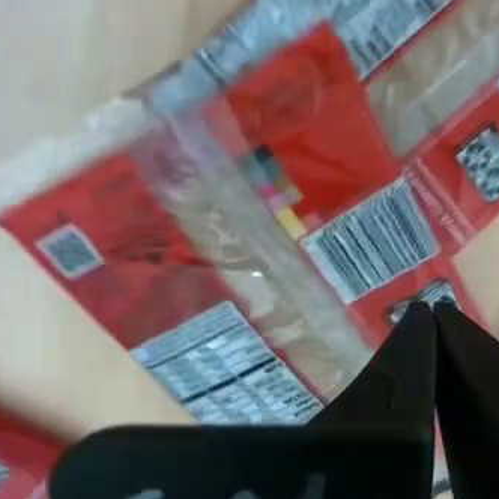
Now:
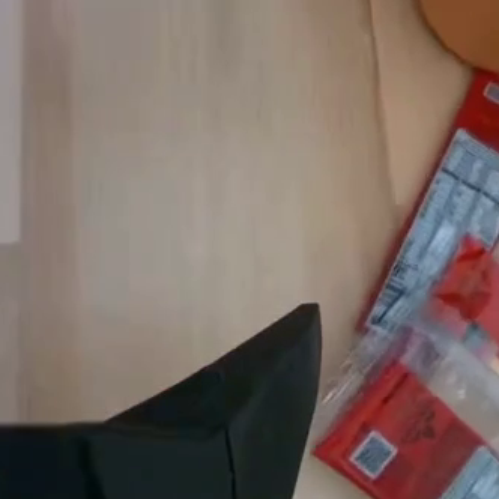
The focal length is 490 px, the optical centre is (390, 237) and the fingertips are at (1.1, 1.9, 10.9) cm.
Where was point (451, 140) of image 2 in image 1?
out of view
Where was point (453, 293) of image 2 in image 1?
[249, 96]
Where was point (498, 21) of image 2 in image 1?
out of view
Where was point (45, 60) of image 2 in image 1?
out of view
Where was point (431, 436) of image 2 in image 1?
[156, 263]
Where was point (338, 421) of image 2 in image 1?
[28, 195]
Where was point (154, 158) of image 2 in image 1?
out of view
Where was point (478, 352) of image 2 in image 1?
[262, 190]
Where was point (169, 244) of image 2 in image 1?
out of view
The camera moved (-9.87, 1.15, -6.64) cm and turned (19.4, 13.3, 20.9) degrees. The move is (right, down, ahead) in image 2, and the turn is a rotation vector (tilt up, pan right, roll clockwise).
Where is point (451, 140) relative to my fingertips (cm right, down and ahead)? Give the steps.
In image 1: out of view, so can't triangulate
Depth ≈ 23.5 cm
Right of the camera = (x - centre x) · depth / focal length = (451 - 390) · 23.5 / 490 = 2.9 cm
Down from the camera = (y - centre y) · depth / focal length = (140 - 237) · 23.5 / 490 = -4.7 cm
From the fingertips = (right, down, depth) - fingertips = (2.9, -4.7, 23.5) - (1.1, 1.9, 10.9) = (1.8, -6.6, 12.6) cm
Would closing now pinch that exact spot? no
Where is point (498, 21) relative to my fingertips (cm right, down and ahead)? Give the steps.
In image 1: out of view, so can't triangulate
Depth ≈ 22.1 cm
Right of the camera = (x - centre x) · depth / focal length = (498 - 390) · 22.1 / 490 = 4.9 cm
Down from the camera = (y - centre y) · depth / focal length = (21 - 237) · 22.1 / 490 = -9.7 cm
From the fingertips = (right, down, depth) - fingertips = (4.9, -9.7, 22.1) - (1.1, 1.9, 10.9) = (3.8, -11.6, 11.2) cm
Would closing now pinch that exact spot? no
